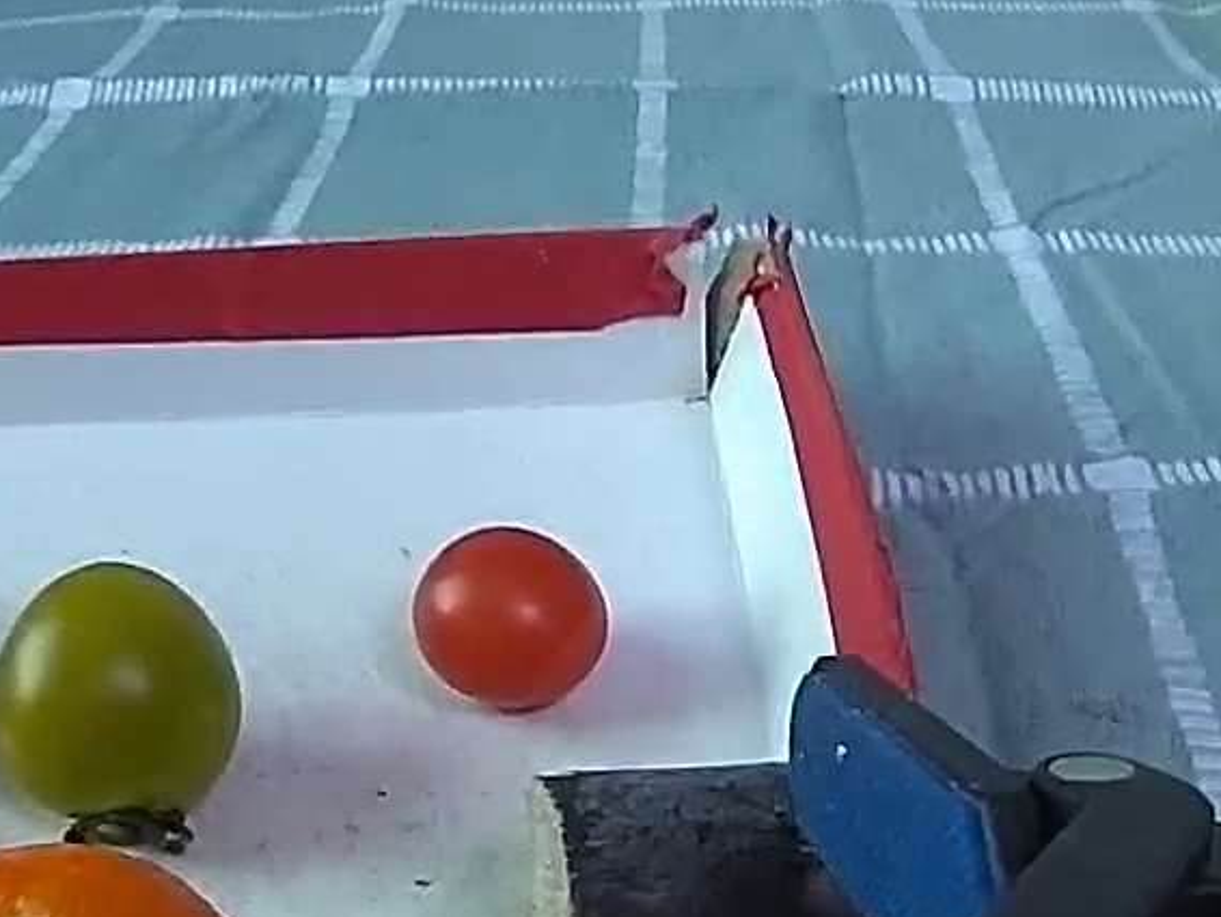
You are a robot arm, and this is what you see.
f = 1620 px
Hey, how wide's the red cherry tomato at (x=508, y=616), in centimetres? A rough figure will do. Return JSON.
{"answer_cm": 3}
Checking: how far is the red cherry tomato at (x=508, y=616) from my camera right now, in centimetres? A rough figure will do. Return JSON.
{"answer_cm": 23}
